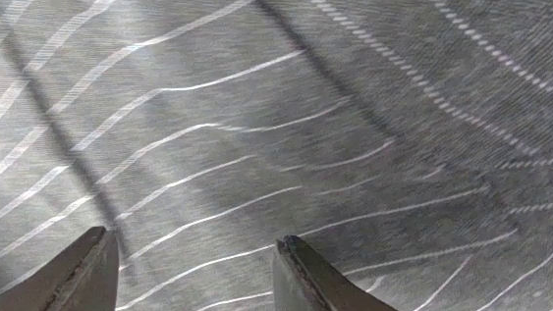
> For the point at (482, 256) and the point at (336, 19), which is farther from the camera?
It would be the point at (482, 256).
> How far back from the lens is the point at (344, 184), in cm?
Somewhere near 15.4 centimetres.
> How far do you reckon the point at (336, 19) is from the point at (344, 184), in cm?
My estimate is 4.3 centimetres.
